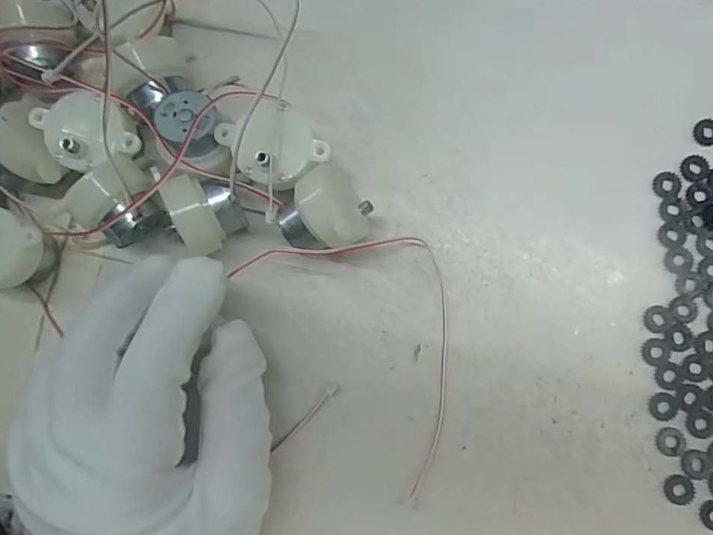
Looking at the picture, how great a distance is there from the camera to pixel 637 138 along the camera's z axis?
0.662 ft

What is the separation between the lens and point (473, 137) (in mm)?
216

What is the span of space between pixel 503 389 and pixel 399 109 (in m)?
0.125

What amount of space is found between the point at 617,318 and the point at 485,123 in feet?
0.315

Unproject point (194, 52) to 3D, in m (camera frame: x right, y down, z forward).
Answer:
(-0.072, -0.096, 0.239)

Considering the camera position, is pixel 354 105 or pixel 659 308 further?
pixel 354 105

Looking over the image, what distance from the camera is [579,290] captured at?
200 mm

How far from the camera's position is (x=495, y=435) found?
19.9 centimetres

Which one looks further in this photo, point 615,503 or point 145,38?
point 145,38

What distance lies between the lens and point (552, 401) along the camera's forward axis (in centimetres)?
19.7

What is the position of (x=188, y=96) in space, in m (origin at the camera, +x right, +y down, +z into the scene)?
(-0.066, -0.067, 0.210)

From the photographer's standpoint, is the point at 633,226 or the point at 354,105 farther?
the point at 354,105

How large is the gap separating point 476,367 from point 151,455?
0.398ft

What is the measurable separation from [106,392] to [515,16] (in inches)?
8.41

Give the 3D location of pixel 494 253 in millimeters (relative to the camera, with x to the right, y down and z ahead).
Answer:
(57, -6, 208)

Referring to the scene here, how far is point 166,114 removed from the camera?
206mm

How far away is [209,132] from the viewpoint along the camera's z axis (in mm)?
205

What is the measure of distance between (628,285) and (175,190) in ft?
0.589

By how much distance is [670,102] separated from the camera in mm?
200

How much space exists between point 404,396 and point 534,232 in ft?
0.281

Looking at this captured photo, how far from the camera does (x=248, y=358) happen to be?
196mm
